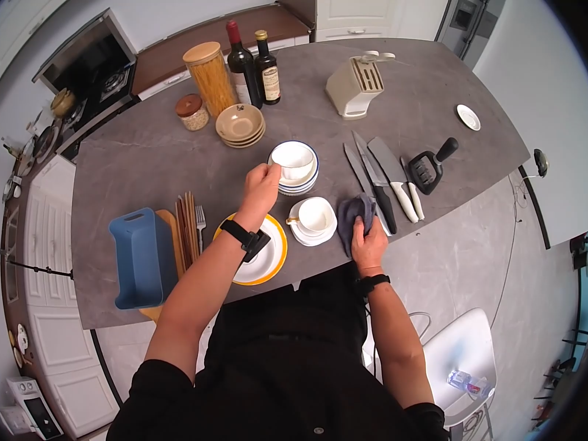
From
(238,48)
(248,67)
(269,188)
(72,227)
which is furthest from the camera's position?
(72,227)

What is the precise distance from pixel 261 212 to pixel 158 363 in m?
0.295

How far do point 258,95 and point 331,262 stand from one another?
53.1 cm

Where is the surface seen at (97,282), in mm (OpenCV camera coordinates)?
(-643, 217, 515)

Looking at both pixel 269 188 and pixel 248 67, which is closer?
pixel 269 188

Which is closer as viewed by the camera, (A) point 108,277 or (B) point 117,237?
(B) point 117,237

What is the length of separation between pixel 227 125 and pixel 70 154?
1.441m

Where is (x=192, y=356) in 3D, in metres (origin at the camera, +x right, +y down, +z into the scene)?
(-0.148, 0.210, 0.272)

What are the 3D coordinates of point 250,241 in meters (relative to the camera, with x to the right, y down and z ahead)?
(-0.075, 0.036, 0.387)

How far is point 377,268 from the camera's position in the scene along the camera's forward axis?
1.642 feet

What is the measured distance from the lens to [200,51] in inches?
15.90

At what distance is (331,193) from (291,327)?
1.132ft

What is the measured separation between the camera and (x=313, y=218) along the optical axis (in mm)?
491

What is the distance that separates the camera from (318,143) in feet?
2.064

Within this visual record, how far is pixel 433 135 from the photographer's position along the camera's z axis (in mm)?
640

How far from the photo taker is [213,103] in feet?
1.831

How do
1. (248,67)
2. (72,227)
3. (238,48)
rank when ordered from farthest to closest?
(72,227) → (248,67) → (238,48)

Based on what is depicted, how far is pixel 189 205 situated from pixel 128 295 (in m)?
0.311

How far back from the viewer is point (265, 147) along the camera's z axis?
0.622 m

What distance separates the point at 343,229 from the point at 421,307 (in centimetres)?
120.8

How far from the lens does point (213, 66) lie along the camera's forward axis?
441mm

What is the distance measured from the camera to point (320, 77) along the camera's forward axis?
715 millimetres

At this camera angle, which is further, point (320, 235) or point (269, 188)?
point (320, 235)
